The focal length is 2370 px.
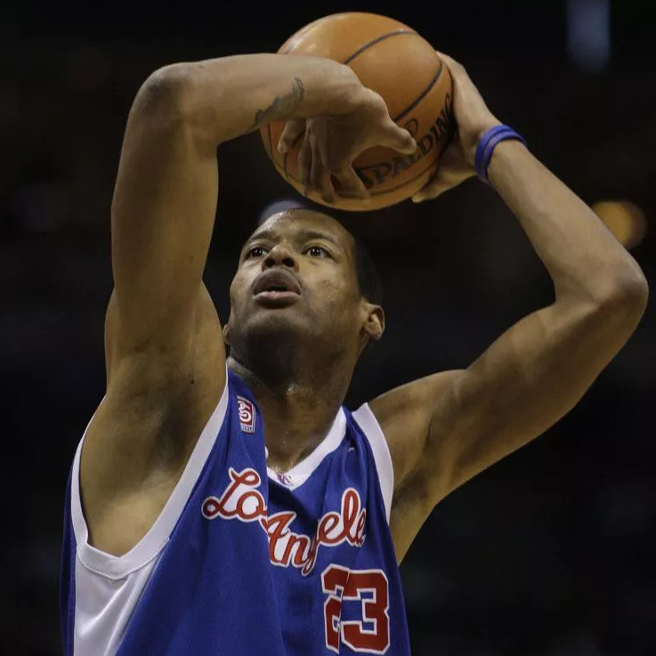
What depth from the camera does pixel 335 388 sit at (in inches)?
237

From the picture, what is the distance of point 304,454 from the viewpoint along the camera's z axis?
5.83 metres

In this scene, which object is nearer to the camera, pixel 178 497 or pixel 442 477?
pixel 178 497

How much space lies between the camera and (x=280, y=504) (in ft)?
17.9

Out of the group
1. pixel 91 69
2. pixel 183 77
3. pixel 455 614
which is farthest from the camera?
pixel 91 69

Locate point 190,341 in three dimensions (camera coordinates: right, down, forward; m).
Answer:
(-0.28, 0.03, 4.89)

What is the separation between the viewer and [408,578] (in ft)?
50.1

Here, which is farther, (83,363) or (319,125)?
(83,363)

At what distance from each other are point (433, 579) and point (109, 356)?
10225 millimetres

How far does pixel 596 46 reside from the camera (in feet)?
60.8

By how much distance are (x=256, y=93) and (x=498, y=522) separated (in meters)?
11.1

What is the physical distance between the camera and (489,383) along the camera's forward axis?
601cm

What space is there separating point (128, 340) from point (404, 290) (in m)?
12.8

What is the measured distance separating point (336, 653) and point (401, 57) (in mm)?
1462

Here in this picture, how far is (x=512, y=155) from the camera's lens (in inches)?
243

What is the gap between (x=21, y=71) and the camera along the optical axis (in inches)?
700

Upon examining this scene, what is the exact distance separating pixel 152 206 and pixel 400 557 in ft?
5.91

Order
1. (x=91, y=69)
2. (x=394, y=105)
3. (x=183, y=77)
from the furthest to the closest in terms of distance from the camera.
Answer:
(x=91, y=69) > (x=394, y=105) > (x=183, y=77)

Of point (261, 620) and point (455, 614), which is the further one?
point (455, 614)

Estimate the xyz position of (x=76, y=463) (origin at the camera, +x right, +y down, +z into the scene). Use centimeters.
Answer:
(-54, 29, 506)

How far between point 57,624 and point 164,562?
9.86 meters

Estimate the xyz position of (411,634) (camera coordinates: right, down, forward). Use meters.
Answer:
(0.52, 1.92, 14.87)

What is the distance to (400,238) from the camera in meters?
18.0
